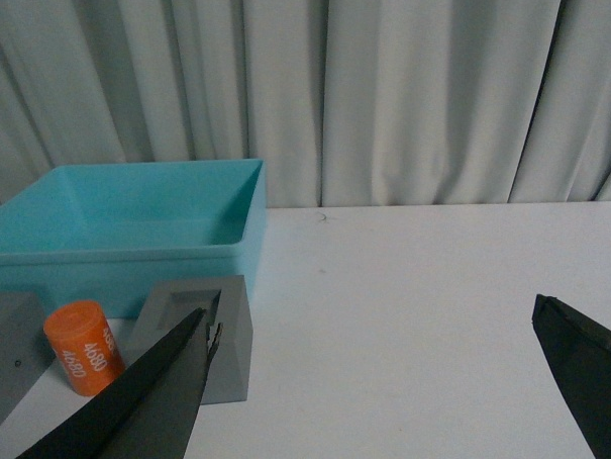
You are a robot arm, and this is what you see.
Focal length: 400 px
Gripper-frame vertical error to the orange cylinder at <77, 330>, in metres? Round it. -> down by 0.18
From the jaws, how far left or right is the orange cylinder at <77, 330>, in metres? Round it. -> left by 0.22
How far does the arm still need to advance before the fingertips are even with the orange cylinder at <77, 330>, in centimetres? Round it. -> 18
